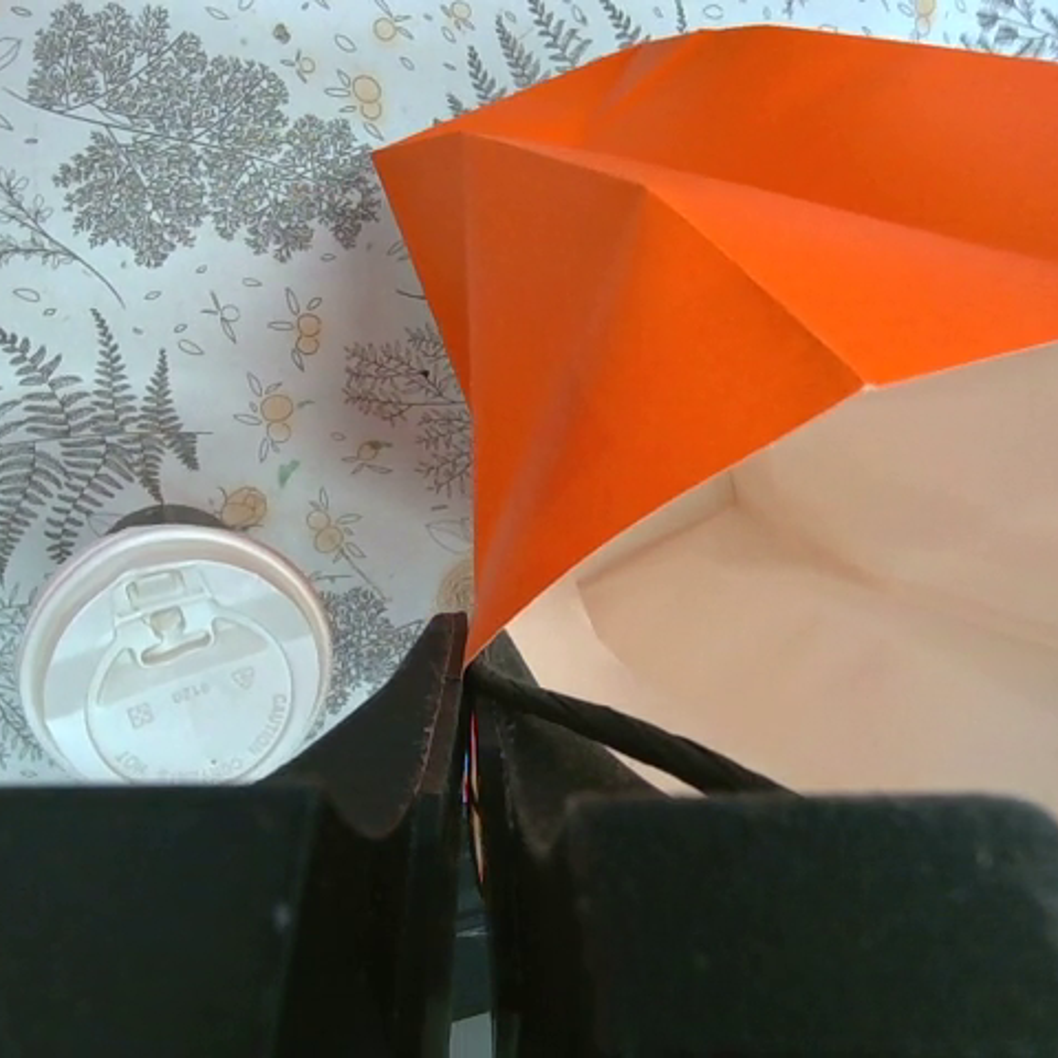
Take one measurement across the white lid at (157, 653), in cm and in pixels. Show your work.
Actual size ~ 8.7 cm
Edge pixels: (20, 653), (331, 653)
Apparent size = 331 - 20 = 311 px
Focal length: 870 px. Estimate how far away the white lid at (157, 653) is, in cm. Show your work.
Depth = focal length * actual size / apparent size = 870 * 8.7 / 311 = 24.3 cm
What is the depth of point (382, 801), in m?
0.07
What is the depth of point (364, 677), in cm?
40.1
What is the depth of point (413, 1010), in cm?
6.5
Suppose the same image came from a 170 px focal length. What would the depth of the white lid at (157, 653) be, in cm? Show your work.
Depth = focal length * actual size / apparent size = 170 * 8.7 / 311 = 4.8 cm
